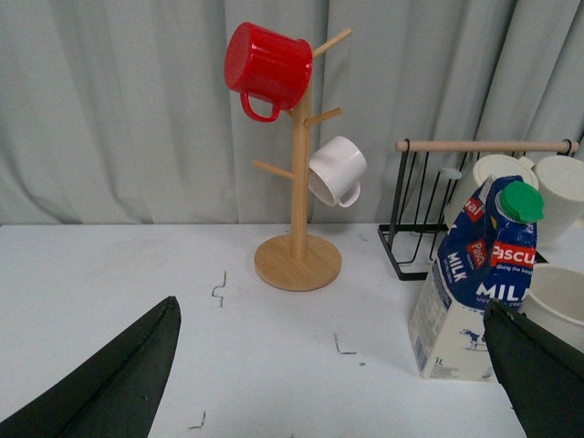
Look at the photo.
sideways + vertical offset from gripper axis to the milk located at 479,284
right by 0.141 meters and down by 0.116 meters
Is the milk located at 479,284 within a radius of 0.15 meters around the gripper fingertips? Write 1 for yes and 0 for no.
0
